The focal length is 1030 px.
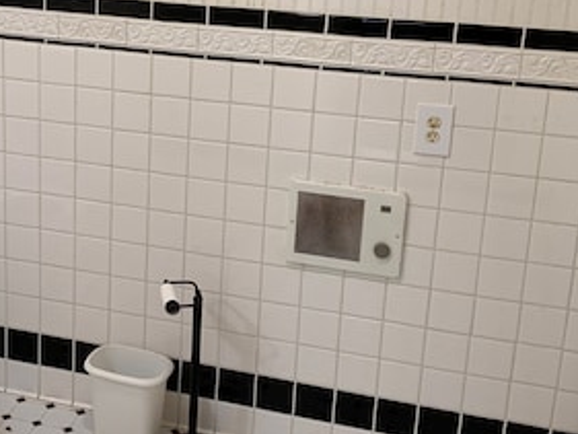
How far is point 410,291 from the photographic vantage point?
2941mm

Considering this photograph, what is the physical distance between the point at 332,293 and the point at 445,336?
0.33 meters

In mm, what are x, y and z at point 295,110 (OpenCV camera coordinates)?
(15, -293, 2836)

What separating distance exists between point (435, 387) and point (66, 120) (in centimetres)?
131

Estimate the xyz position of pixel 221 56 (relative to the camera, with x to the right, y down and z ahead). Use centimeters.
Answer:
(-19, -44, 283)

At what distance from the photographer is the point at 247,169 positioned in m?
2.92

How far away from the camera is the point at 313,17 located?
275 cm

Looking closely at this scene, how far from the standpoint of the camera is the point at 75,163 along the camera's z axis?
9.92 ft

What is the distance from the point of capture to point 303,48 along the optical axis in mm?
2780

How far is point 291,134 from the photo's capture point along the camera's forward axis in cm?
286

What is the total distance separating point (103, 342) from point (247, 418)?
1.64 feet

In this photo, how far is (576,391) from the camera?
294 centimetres

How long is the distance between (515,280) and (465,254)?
0.47ft

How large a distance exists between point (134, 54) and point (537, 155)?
1.12m

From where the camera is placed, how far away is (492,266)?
287cm

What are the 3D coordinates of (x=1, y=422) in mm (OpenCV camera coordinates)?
(-894, 642, 3168)

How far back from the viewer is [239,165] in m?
2.92

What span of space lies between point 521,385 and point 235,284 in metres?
0.83
